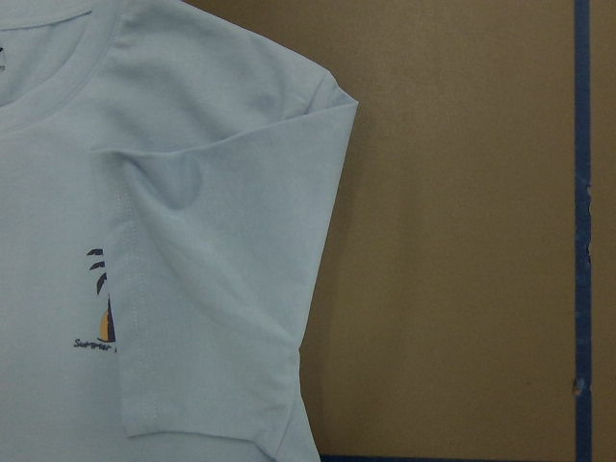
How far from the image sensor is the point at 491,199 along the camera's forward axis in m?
0.284

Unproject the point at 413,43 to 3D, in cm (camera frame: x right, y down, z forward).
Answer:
(6.8, -12.2, 29.2)

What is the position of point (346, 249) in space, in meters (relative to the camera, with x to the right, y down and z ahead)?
(0.023, 0.013, 0.284)

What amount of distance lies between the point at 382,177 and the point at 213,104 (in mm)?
120

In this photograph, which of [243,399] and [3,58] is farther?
[3,58]

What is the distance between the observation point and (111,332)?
11.13 inches

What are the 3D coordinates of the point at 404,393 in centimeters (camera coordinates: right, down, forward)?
(5.9, 10.2, 27.6)

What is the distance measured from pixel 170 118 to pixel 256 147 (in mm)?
60

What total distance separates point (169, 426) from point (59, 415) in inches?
2.80

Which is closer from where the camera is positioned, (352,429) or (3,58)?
(352,429)

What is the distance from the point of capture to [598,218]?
28.2cm

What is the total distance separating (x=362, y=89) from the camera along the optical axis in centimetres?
29.1

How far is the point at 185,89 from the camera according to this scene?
292 millimetres

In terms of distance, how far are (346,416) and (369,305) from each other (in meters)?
0.069

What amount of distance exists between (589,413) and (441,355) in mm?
97

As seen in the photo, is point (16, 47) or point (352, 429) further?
point (16, 47)

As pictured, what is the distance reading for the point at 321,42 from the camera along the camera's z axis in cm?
29.4

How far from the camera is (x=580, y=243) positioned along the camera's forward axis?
28.1 cm

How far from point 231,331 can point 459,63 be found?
226 millimetres

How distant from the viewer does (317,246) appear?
280mm

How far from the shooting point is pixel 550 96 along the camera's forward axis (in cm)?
28.8
